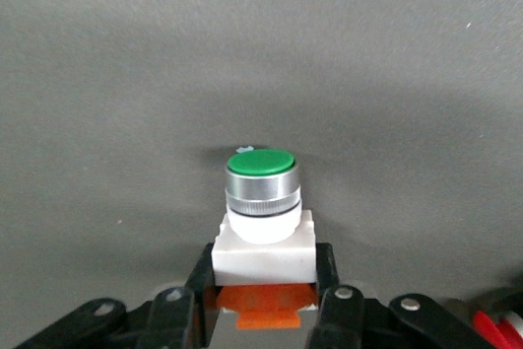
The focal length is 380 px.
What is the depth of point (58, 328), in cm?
10.1
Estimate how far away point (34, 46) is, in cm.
14.5
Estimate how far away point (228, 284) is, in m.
0.139
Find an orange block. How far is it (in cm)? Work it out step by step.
Location: (265, 306)
Opposite edges: (225, 308), (309, 305)
Span in the image = √((309 - 225)² + (308 - 305)²) = 84 px
True span ≈ 3.1 cm
Depth = focal length · true span / span in the image = 380 · 3.1 / 84 = 14.0 cm
